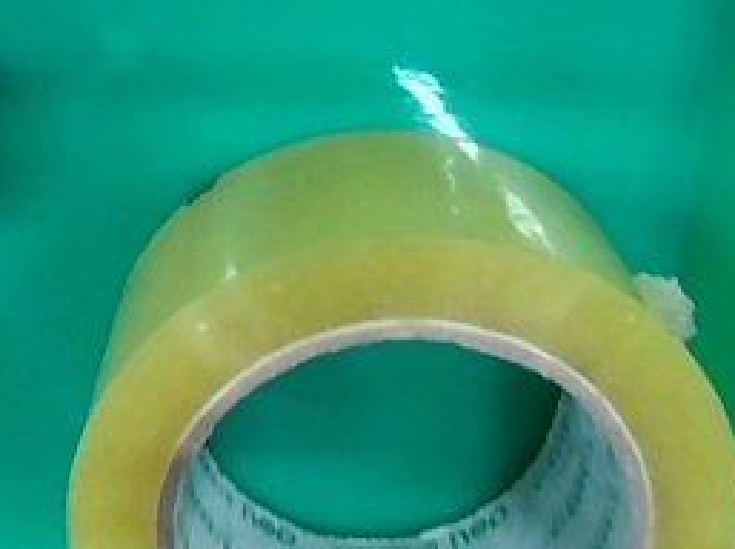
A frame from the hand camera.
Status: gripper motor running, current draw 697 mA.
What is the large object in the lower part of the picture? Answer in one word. Tape
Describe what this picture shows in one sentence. A roll of clear, yellowish packing tape with a printed cardboard core sits against a green background.
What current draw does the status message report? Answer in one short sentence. The reported current draw is 697 mA.
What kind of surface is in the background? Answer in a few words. A plain green surface
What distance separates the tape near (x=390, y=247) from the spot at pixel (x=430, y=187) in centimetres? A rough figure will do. 2
